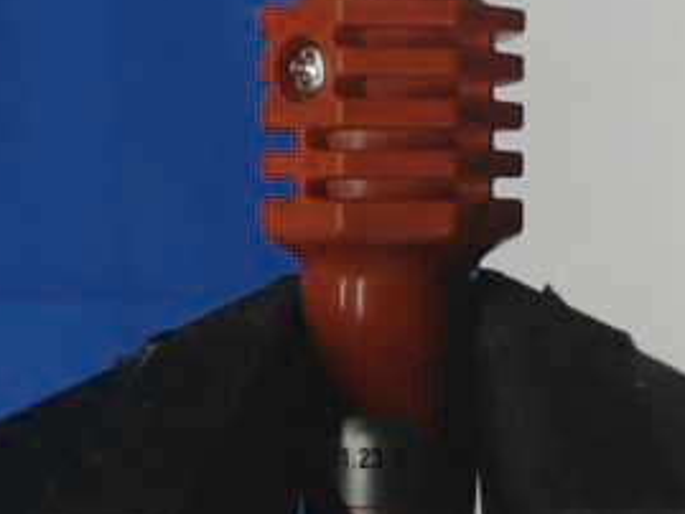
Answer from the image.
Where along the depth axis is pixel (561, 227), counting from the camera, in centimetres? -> About 35.1 centimetres.
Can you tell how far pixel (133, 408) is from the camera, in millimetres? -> About 109 millimetres.
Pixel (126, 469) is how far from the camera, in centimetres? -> About 9.8 centimetres.
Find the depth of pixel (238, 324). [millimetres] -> About 132 millimetres.
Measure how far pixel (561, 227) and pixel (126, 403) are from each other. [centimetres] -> About 24.8 centimetres.
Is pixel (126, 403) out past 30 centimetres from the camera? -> No.
